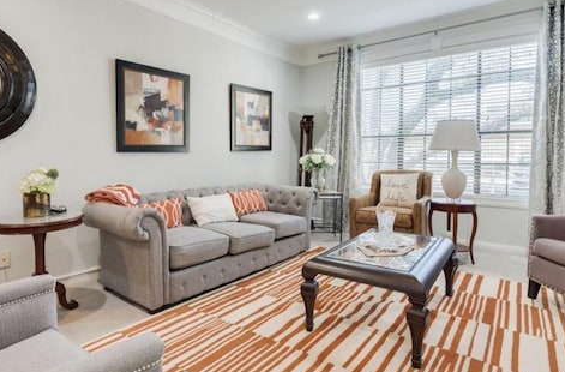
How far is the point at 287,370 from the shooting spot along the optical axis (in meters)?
1.75

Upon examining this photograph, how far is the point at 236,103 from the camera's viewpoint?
404 cm

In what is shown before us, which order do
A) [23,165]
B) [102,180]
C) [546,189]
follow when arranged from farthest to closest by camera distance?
[546,189] > [102,180] > [23,165]

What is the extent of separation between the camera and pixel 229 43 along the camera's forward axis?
3885mm

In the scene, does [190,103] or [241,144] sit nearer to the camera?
[190,103]

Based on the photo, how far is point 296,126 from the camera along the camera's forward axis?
517 cm

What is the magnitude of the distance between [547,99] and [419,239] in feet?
6.85

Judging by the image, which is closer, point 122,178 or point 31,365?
point 31,365

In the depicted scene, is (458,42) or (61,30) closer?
(61,30)

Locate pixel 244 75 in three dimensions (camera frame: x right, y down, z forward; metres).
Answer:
(-0.47, -1.33, 4.14)

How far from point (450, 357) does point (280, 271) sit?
150cm

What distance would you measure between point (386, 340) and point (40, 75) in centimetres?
289

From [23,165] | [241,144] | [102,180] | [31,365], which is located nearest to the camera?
[31,365]

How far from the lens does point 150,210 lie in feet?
7.19

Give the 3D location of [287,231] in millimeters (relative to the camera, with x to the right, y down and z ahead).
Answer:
(35, 412, 3290)

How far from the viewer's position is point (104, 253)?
2566 millimetres

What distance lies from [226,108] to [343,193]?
6.09ft

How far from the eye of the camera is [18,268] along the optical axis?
7.95 ft

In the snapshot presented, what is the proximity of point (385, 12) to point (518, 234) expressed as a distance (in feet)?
8.63

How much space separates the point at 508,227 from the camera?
382 centimetres

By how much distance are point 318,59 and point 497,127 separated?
7.82 feet

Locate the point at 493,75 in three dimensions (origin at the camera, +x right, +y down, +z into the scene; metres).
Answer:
(2.23, -1.18, 3.84)

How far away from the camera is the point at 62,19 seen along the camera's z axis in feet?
8.17
